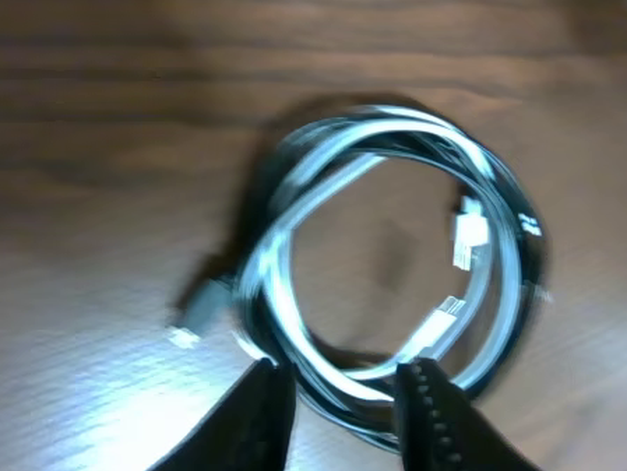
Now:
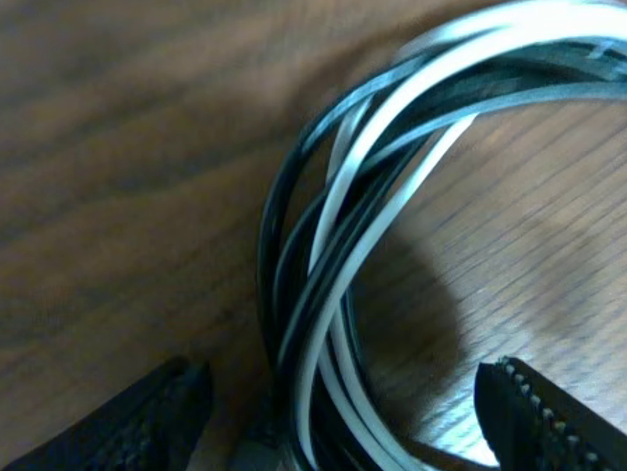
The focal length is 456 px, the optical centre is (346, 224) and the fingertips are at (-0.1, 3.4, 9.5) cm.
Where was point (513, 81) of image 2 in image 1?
[405, 145]
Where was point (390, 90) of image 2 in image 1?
[348, 127]
